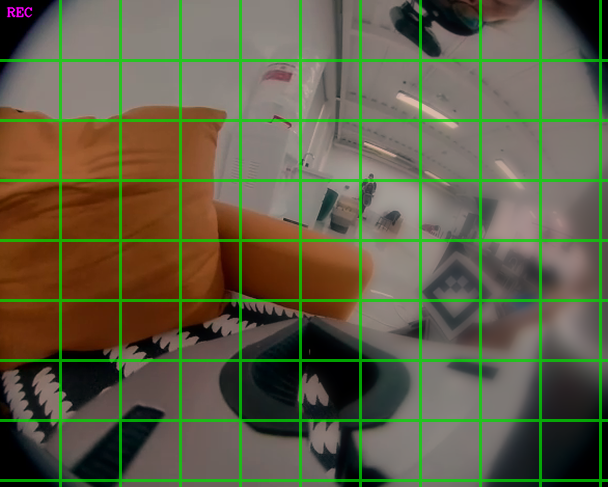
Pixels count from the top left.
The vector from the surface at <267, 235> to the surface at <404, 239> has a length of 359.3 centimetres.
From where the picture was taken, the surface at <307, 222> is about 160.5 centimetres away.
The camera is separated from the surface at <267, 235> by 26.6 centimetres.
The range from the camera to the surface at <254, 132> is 57.6 centimetres.
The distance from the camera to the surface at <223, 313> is 24.4 centimetres.
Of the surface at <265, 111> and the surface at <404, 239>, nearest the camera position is the surface at <265, 111>.
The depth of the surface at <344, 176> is 431.7 centimetres.
